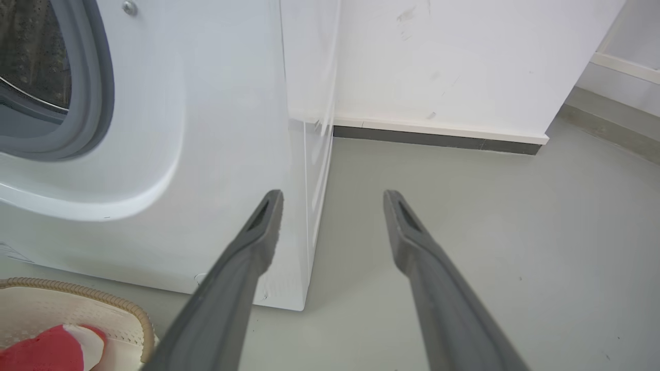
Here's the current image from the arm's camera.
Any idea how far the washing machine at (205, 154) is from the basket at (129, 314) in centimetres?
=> Roughly 26.7 centimetres.
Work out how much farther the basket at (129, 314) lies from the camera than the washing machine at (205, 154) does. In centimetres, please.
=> Roughly 10.3 centimetres.
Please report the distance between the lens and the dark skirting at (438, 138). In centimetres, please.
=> Roughly 82.4 centimetres.
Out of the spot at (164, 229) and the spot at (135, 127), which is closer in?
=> The spot at (135, 127).
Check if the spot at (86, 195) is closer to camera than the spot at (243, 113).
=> Nope.
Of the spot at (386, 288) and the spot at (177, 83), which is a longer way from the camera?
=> The spot at (386, 288).
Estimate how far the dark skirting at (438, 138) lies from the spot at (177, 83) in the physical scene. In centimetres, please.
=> Roughly 79.9 centimetres.
